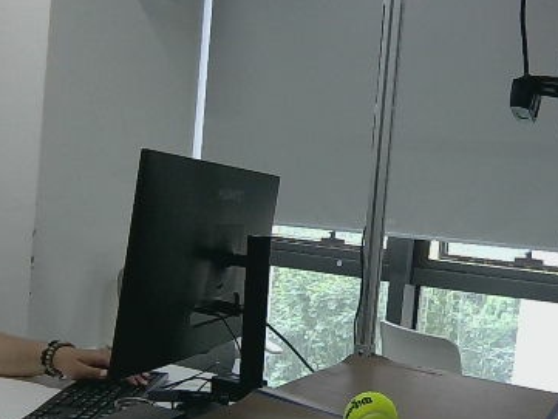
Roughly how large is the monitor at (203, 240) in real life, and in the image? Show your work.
Physical size ≈ 32.5 cm
Opposite edges: (186, 364), (215, 162)
Apparent size = √((215 − 186)² + (364 − 162)²) = 204 px
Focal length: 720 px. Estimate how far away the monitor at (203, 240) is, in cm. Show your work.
Distance = focal length × physical size / apparent size = 720 × 32.5 / 204 = 114.7 cm
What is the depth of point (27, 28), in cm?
207.2
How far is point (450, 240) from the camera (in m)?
2.517
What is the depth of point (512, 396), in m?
1.193
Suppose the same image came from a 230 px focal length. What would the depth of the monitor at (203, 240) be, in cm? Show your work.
Distance = focal length × physical size / apparent size = 230 × 32.5 / 204 = 36.6 cm
